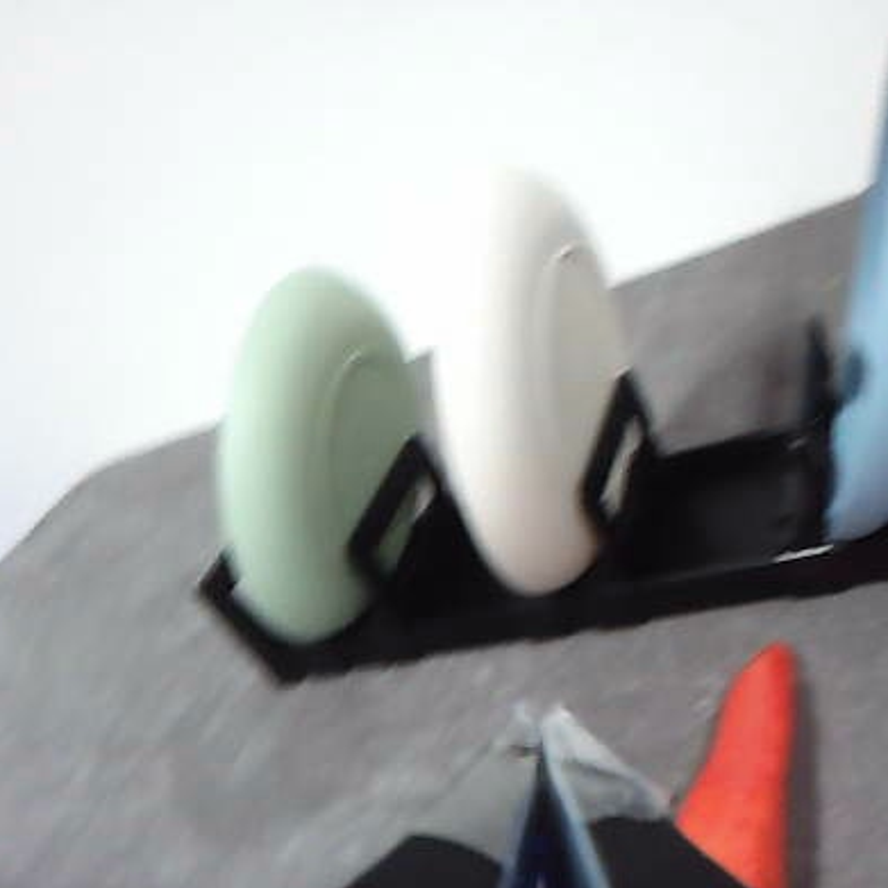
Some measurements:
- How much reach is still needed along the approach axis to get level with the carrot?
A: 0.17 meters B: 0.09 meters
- A
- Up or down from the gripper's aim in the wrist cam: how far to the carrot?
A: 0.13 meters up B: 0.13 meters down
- B
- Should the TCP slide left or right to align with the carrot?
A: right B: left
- A
